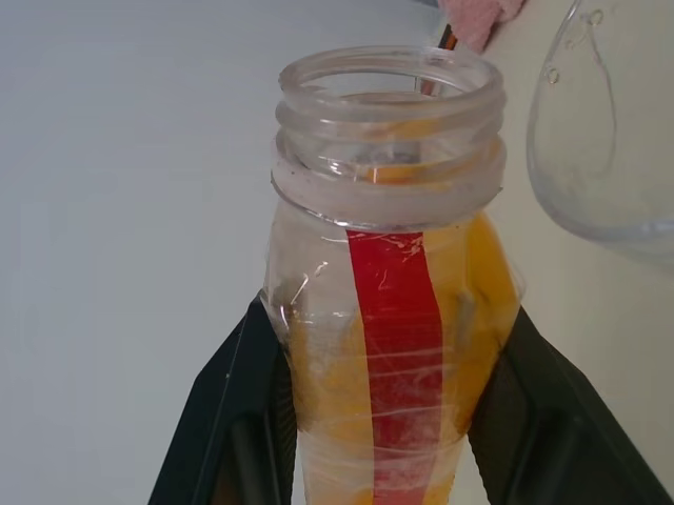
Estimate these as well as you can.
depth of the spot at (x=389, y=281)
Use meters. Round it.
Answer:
0.06 m
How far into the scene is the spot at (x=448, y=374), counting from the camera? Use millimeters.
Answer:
64 mm
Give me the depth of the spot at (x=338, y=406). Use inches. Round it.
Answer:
3 in
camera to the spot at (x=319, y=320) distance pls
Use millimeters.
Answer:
63 mm
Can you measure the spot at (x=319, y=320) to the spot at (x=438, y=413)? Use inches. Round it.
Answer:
1 in
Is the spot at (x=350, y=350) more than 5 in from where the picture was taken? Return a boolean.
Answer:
false
